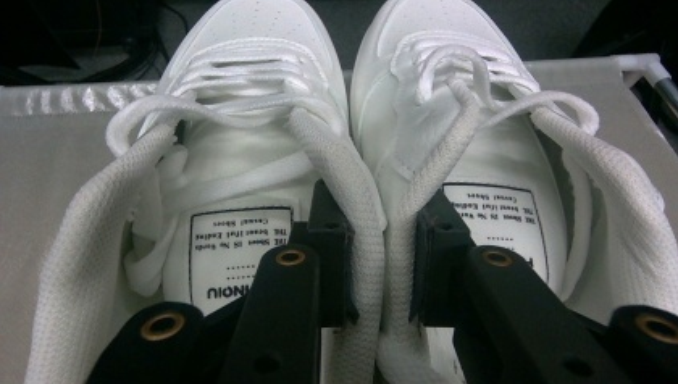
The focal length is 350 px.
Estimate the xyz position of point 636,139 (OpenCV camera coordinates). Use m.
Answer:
(0.194, -0.034, 0.225)

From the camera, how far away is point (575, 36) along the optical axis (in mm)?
1467

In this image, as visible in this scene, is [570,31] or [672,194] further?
[570,31]

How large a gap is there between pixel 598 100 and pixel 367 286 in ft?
0.815

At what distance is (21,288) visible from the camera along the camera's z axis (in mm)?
164

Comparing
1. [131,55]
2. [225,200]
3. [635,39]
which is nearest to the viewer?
[225,200]

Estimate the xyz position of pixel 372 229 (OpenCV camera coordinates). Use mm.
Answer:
(8, 9, 85)

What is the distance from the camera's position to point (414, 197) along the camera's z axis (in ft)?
0.291

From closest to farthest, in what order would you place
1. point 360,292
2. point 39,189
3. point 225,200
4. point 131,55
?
point 360,292
point 225,200
point 39,189
point 131,55

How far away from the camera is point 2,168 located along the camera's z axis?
193 millimetres

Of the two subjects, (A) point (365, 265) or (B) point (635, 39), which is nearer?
(A) point (365, 265)

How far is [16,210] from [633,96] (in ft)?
1.269

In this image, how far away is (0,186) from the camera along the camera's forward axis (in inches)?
7.41

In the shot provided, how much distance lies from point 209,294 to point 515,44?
170.4cm

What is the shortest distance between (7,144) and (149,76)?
1228mm

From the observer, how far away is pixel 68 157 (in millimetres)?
199

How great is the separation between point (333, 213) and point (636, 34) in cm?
143.1

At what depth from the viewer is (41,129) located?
8.14 inches

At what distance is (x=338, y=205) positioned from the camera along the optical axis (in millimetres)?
91

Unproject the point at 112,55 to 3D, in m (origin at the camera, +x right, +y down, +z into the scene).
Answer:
(-0.842, -0.507, 1.296)

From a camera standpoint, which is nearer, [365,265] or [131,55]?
[365,265]

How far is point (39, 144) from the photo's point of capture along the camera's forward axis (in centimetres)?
20.2

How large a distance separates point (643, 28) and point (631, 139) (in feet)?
3.917
